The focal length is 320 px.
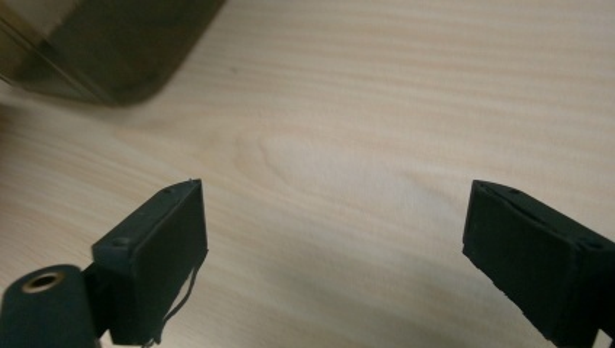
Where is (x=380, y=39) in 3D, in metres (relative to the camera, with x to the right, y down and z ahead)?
(0.042, -0.075, 0.177)

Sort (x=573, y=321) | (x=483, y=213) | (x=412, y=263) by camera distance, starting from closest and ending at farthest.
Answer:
(x=573, y=321) → (x=483, y=213) → (x=412, y=263)

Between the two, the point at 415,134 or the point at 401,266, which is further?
the point at 415,134

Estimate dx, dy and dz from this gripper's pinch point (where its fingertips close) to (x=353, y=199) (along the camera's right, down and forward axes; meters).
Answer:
(0.011, 0.004, 0.023)

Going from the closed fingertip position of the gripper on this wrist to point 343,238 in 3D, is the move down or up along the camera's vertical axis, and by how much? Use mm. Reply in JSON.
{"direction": "down", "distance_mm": 20}

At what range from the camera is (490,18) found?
173mm

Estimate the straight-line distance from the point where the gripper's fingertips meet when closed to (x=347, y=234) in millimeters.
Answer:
26

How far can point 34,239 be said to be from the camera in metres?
0.150

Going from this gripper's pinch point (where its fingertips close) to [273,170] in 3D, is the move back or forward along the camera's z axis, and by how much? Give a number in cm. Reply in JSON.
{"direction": "forward", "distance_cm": 3.5}

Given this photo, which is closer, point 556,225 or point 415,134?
point 556,225

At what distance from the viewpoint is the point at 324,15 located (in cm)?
19.4

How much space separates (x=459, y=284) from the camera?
0.374 feet

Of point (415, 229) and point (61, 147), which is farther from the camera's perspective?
point (61, 147)

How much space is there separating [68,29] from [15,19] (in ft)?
0.056

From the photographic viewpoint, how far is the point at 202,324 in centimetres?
12.1

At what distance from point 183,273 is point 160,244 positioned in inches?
0.52

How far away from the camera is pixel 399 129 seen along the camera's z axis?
0.486 feet

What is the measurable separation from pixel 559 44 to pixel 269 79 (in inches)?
5.91

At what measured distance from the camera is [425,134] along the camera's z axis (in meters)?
0.145

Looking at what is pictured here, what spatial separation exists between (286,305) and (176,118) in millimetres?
116

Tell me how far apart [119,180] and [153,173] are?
0.018 m

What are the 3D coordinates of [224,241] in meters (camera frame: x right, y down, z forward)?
(-0.036, 0.029, 0.135)

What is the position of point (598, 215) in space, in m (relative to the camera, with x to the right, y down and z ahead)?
(0.110, 0.016, 0.118)

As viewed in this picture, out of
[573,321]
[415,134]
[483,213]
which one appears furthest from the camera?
[415,134]

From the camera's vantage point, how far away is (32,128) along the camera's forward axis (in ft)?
0.609

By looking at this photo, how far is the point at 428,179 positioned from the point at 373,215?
2.9cm

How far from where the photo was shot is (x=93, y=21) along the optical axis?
0.144 meters
